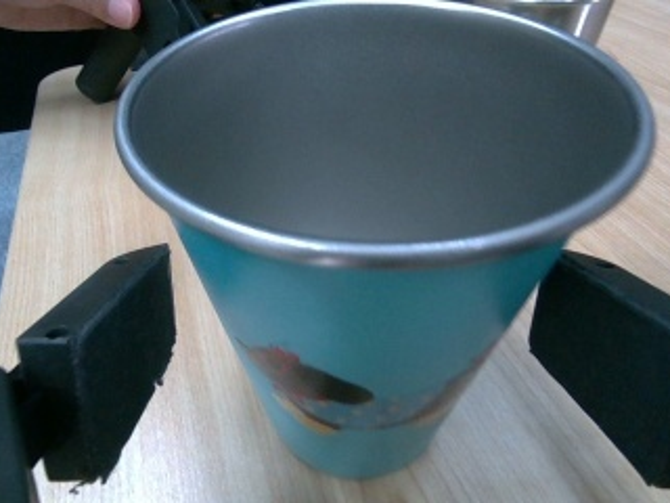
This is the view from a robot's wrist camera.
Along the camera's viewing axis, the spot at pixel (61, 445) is 6 cm out.
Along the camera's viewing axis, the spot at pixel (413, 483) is 14 cm out.
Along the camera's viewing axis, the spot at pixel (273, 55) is 11 cm out.
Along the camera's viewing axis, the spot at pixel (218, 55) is 10 cm out.
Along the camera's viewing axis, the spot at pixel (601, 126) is 7 cm out.
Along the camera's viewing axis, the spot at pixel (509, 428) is 15 cm out.
